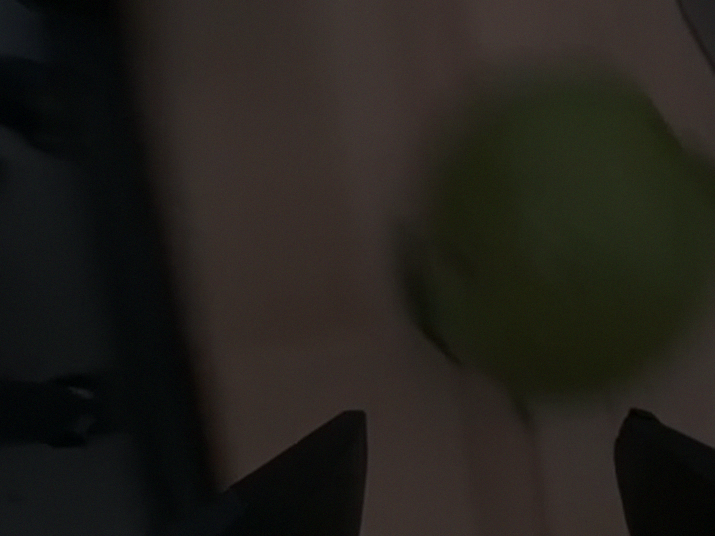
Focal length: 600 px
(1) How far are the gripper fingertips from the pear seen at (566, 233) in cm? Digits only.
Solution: 3.9
